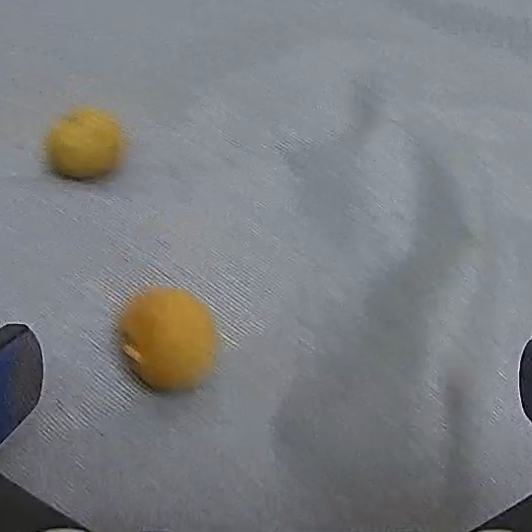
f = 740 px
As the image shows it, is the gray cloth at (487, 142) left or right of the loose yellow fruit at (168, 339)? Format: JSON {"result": "right"}
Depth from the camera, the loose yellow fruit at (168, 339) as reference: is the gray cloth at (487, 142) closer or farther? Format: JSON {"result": "farther"}
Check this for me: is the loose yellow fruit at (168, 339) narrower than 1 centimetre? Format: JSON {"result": false}
